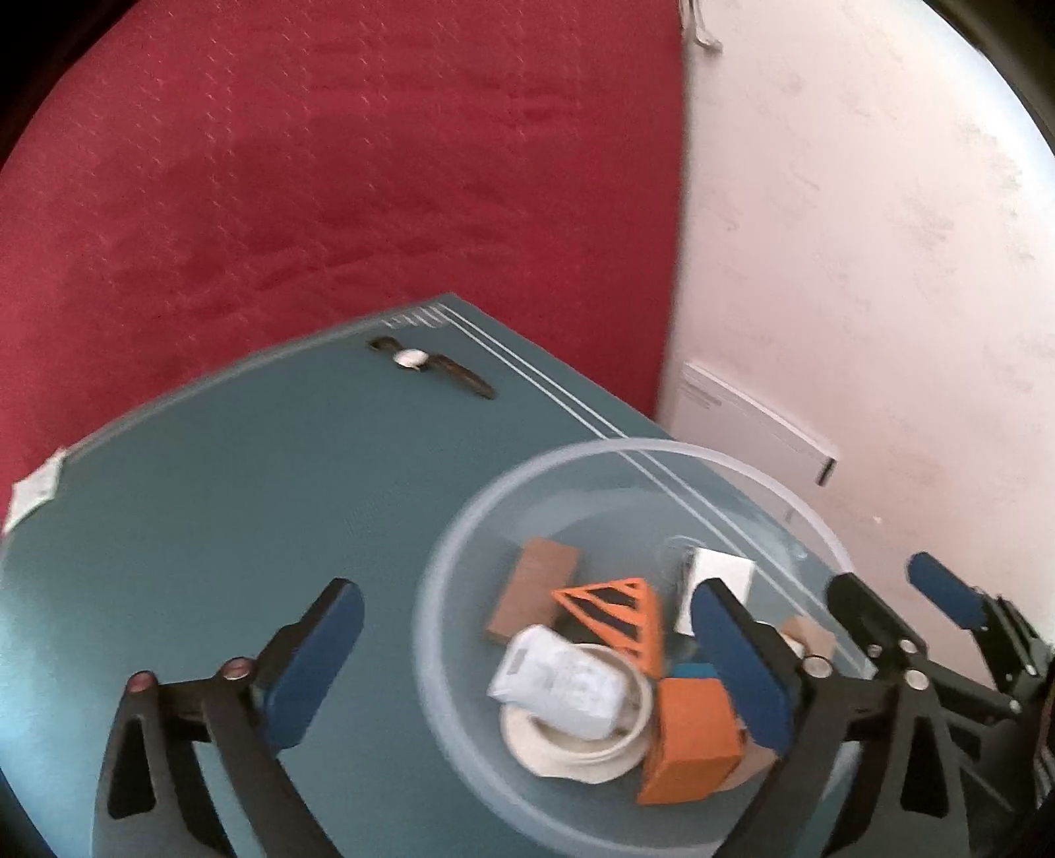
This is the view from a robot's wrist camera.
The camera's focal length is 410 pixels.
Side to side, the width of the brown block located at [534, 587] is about 2.6 centimeters.
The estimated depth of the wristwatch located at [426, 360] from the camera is 35.8 centimeters.
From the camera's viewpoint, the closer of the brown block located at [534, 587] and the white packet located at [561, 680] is the white packet.
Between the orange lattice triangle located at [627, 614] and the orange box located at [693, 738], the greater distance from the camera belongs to the orange lattice triangle.
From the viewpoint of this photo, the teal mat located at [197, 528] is 22.0 centimeters away.
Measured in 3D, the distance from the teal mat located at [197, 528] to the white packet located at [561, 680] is 27.0 centimeters.
